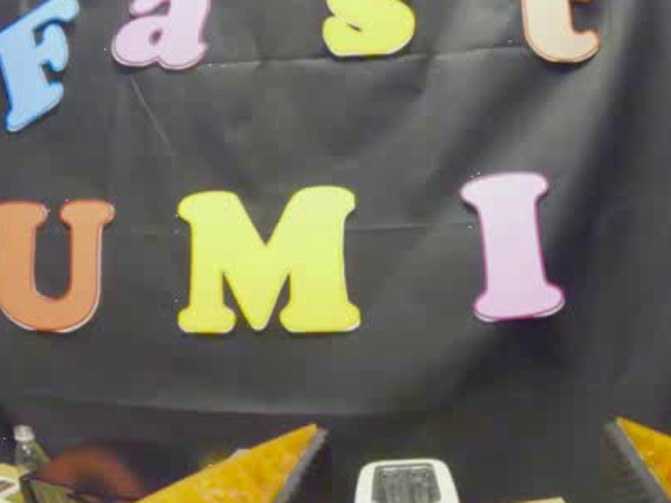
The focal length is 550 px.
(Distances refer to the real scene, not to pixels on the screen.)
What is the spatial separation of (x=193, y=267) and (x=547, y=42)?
36.67 inches

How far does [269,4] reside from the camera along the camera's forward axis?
1.099 meters

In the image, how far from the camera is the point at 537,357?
3.217ft

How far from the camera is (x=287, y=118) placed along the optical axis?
3.589 feet

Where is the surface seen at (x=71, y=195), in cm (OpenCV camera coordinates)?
(-60.8, -13.2, 111.2)

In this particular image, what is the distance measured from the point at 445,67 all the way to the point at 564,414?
0.866 m

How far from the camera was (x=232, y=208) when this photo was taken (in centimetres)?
108.4

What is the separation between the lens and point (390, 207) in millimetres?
1059

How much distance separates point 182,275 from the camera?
107.3 cm

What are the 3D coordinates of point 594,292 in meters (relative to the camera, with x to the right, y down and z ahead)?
(0.513, 0.100, 0.980)

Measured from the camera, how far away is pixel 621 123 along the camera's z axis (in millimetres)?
986

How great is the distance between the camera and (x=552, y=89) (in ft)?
3.381

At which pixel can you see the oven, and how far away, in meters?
(79, 478), 0.631 meters

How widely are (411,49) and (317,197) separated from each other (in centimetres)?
42.2

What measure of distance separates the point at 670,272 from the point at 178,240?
1019 millimetres
